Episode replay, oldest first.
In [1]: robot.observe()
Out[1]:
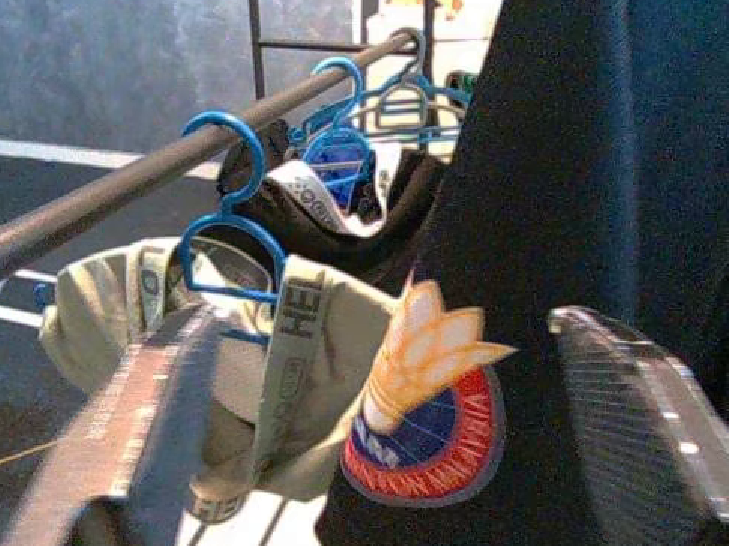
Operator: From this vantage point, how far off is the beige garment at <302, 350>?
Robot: 37.8cm.
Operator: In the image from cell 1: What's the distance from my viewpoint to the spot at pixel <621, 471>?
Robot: 8.8cm.
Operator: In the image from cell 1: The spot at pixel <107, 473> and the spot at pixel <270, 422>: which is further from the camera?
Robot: The spot at pixel <270, 422>.
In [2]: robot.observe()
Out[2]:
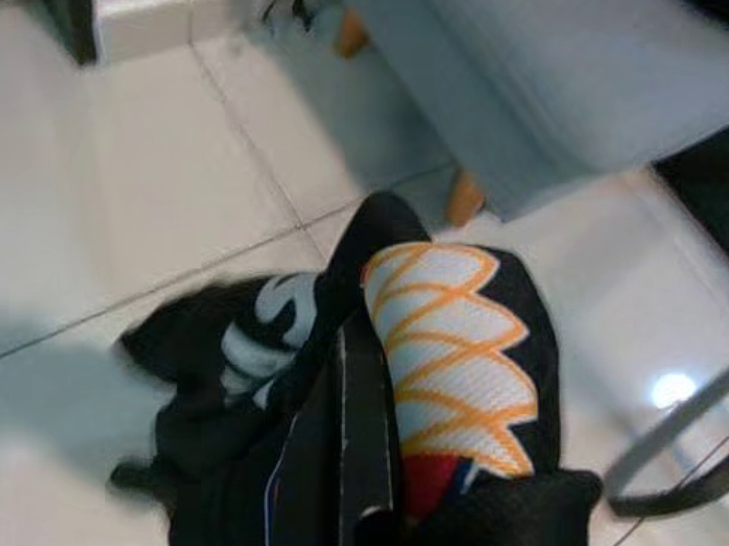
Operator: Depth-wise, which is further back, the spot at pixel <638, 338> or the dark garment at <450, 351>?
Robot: The spot at pixel <638, 338>.
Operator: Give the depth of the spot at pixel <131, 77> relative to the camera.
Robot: 86.4cm.
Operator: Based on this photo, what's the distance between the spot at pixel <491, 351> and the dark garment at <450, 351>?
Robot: 0.5cm.
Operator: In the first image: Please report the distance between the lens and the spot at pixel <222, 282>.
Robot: 42.2cm.
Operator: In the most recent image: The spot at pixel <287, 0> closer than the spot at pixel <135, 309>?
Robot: No.
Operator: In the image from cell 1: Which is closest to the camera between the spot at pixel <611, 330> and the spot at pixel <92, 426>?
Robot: The spot at pixel <92, 426>.
